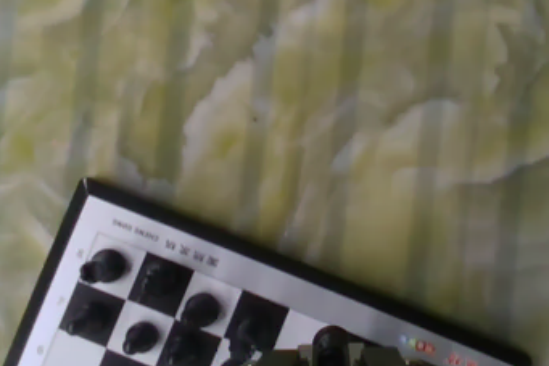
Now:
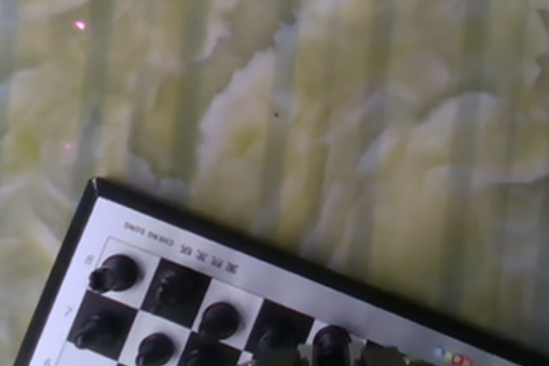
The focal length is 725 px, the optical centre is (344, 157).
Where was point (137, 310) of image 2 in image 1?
[124, 300]
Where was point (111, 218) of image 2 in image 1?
[101, 215]
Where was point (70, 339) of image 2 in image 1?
[61, 326]
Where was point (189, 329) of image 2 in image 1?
[172, 318]
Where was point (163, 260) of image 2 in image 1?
[149, 254]
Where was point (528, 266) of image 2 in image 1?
[488, 261]
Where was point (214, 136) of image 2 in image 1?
[197, 139]
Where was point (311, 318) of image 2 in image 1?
[286, 308]
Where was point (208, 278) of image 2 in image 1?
[190, 270]
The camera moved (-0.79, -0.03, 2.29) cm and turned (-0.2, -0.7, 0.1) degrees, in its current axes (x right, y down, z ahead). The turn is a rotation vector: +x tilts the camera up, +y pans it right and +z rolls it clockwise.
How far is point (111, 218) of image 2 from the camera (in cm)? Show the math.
In image 1: (101, 215)
Lens distortion: small
With the camera's turn undone = (101, 215) rotated by (0.2, 0.7, -0.1) degrees = (111, 213)
Parallax in y = 213 - 218 = -5 px, too small to triangulate
Estimated depth ~ 28.1 cm
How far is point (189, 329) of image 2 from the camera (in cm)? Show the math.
In image 1: (172, 318)
Lens distortion: small
With the camera's turn undone = (172, 318) rotated by (0.2, 0.7, -0.1) degrees = (182, 315)
Parallax in y = 315 - 329 = -14 px
Pixels from centre = 315 - 157 = 158 px
Depth = (focal length * move down - pixels from centre * move ahead) / parallax = (725 * (-0.03) - 158 * 2.29) / (-14) = (-21.75 - 361.82) / (-14) = -383.57 / (-14) = 27.4 cm
